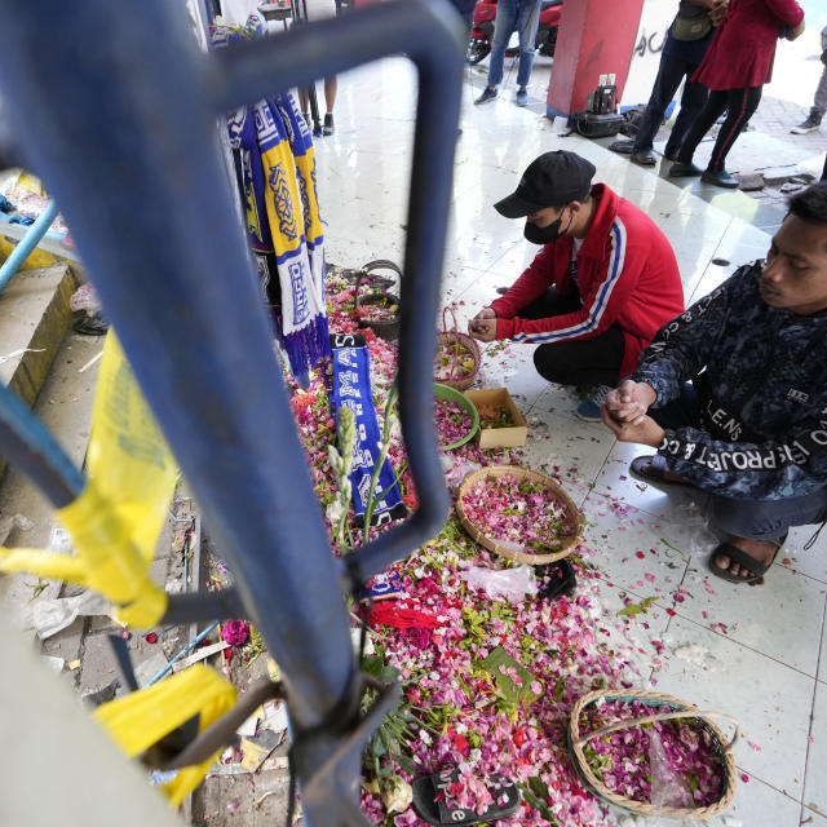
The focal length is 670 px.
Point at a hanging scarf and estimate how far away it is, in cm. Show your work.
Location: (284, 224)
Edge pixels: (261, 102), (305, 387)
Size in pixels = √((305 − 261)² + (387 − 102)²) = 288 px
Physical size ≈ 68.7 cm
Depth = focal length × physical size ÷ size in pixels = 670 × 68.7 ÷ 288 = 159.8 cm
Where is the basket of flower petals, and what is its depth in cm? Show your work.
Location: (653, 753)
Edge pixels: (570, 722), (737, 786)
Size in pixels = √((737 − 570)² + (786 − 722)²) = 179 px
Physical size ≈ 32.5 cm
Depth = focal length × physical size ÷ size in pixels = 670 × 32.5 ÷ 179 = 121.6 cm
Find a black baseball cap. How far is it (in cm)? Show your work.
Location: (549, 184)
Edge pixels: (496, 211), (592, 163)
Size in pixels = √((592 − 496)² + (211 − 163)²) = 107 px
Physical size ≈ 25.7 cm
Depth = focal length × physical size ÷ size in pixels = 670 × 25.7 ÷ 107 = 160.9 cm
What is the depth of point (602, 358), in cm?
186.4
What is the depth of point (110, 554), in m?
0.473
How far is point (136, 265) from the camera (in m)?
0.367
